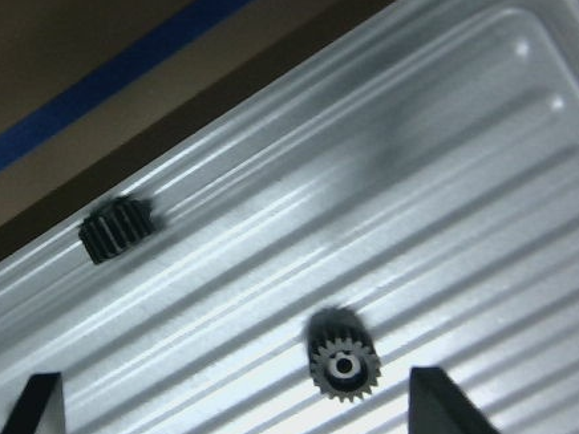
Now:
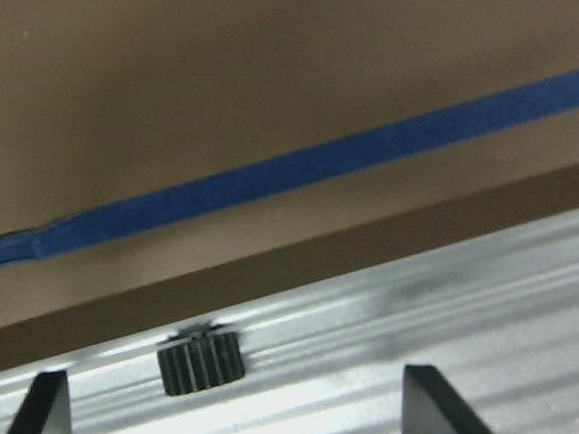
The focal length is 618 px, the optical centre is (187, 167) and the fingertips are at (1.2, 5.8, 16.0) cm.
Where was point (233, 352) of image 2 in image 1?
[142, 214]
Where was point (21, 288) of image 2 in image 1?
out of view
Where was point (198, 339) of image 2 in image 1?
[110, 212]
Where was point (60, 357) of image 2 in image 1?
[8, 260]
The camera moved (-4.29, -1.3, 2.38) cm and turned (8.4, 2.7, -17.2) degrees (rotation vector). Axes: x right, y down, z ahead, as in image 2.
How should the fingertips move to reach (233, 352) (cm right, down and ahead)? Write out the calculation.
Match in image 1: (142, 214)
Lens distortion: small
Corrected for the turn = (142, 214) rotated by (-8.4, -2.7, 17.2) degrees = (86, 286)
Disparity in x = 86 − 233 = -147 px
Pixels from centre = 86 − 187 = -101 px
Depth = (focal length × move right − pixels from centre × move ahead) / disparity = (618 × (-4.29) − (-101) × 2.38) / (-147) = (-2651.22 − (-240.38)) / (-147) = -2410.84 / (-147) = 16.4 cm
Right of the camera = (x − centre x) × depth / focal length = (233 − 187) × 16.4 / 618 = 1.2 cm
Down from the camera = (y − centre y) × depth / focal length = (352 − 167) × 16.4 / 618 = 4.9 cm
From the fingertips = (right, down, depth) − fingertips = (1.2, 4.9, 16.4) − (1.2, 5.8, 16.0) = (0.0, -0.9, 0.4) cm
Between the fingers? yes
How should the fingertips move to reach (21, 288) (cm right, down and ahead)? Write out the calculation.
Match in image 1: out of view, so can't triangulate
Depth ≈ 18.0 cm
Right of the camera = (x − centre x) × depth / focal length = (21 − 187) × 18.0 / 618 = -4.8 cm
Down from the camera = (y − centre y) × depth / focal length = (288 − 167) × 18.0 / 618 = 3.5 cm
From the fingertips = (right, down, depth) − fingertips = (-4.8, 3.5, 18.0) − (1.2, 5.8, 16.0) = (-6.0, -2.3, 2.0) cm
Between the fingers? no
